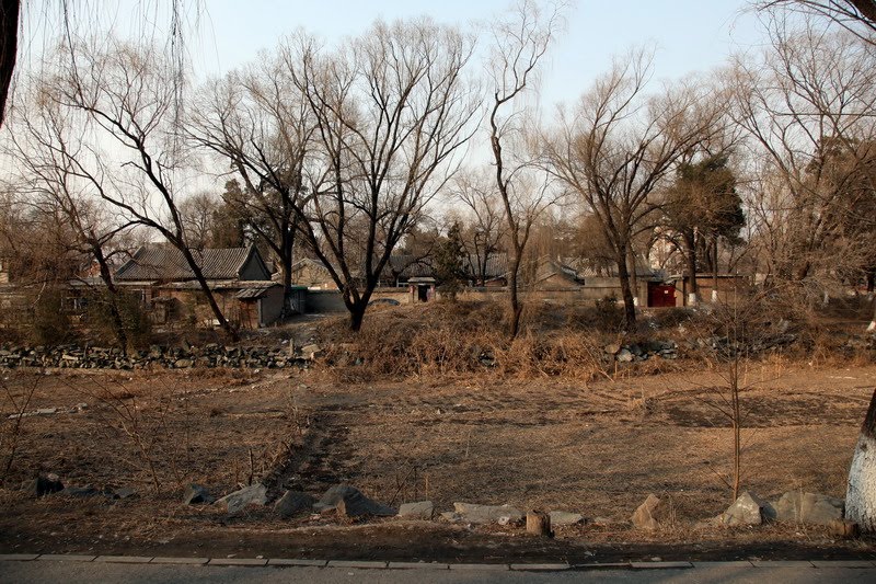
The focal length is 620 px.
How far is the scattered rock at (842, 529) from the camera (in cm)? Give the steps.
Opposite edges: (828, 525), (860, 533)
Real size ≈ 25.4 cm
Apparent size = sqrt((860 - 828)^2 + (533 - 525)^2) = 33 px
Depth = focal length * real size / apparent size = 620 * 25.4 / 33 = 477.2 cm
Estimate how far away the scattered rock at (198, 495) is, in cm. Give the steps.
Opposite edges: (182, 499), (214, 497)
Real size ≈ 32.4 cm
Apparent size = sqrt((214 - 182)^2 + (499 - 497)^2) = 32 px
Depth = focal length * real size / apparent size = 620 * 32.4 / 32 = 627.8 cm
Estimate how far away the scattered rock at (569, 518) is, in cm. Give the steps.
Opposite edges: (550, 518), (585, 519)
Real size ≈ 32.0 cm
Apparent size = sqrt((585 - 550)^2 + (519 - 518)^2) = 35 px
Depth = focal length * real size / apparent size = 620 * 32.0 / 35 = 566.9 cm
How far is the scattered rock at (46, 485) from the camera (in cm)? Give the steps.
Opposite edges: (29, 491), (63, 483)
Real size ≈ 34.9 cm
Apparent size = sqrt((63 - 29)^2 + (491 - 483)^2) = 35 px
Depth = focal length * real size / apparent size = 620 * 34.9 / 35 = 618.2 cm
